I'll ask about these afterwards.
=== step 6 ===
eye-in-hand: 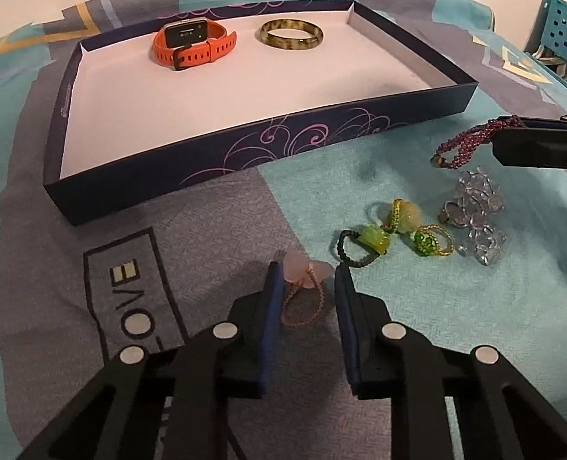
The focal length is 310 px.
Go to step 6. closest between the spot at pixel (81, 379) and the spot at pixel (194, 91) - The spot at pixel (81, 379)
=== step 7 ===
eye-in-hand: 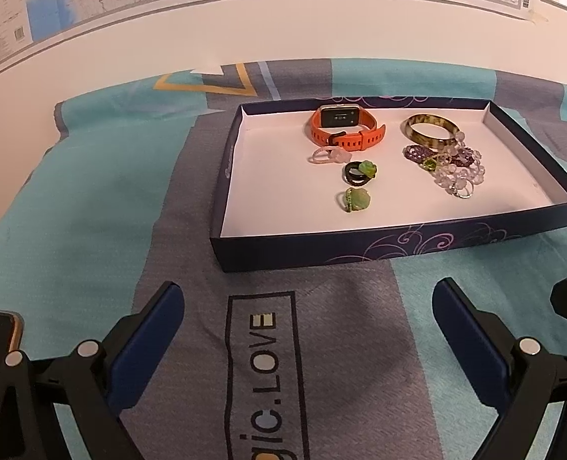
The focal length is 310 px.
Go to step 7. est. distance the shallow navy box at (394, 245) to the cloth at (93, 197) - 10.6 in
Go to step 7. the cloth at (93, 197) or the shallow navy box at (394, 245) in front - The shallow navy box
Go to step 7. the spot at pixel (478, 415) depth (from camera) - 4.5 in
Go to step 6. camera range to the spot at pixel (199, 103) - 7.5 in
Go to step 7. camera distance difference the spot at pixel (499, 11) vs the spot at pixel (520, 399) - 8.9 in
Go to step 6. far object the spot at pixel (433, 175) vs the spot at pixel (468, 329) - The spot at pixel (433, 175)
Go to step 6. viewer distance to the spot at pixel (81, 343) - 4.2 in
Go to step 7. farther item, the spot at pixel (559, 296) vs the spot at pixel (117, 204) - The spot at pixel (117, 204)
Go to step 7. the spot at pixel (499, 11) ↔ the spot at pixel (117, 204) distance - 21.1 in
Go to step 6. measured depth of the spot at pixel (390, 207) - 6.2 in
